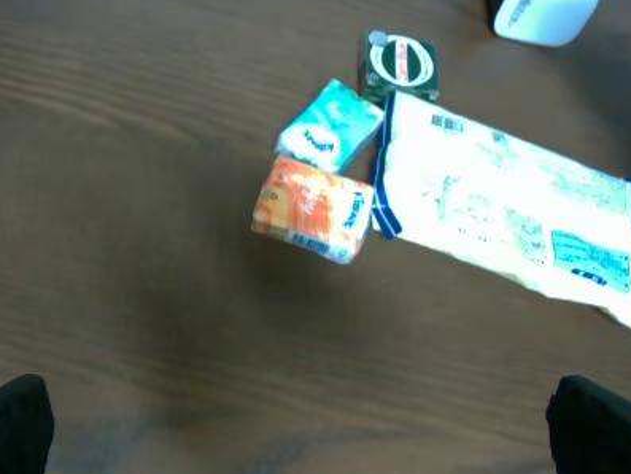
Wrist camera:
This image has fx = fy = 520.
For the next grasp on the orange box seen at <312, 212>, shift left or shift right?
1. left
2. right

2

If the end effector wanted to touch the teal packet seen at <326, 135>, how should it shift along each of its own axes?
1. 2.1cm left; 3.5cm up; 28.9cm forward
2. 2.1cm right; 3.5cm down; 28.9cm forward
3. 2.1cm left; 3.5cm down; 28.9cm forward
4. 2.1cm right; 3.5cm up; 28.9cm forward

2

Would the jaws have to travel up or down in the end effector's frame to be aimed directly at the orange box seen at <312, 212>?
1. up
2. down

2

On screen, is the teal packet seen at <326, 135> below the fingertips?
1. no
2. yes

1

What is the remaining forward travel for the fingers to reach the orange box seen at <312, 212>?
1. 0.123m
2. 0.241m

2

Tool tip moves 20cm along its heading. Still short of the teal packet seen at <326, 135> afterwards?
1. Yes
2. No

1

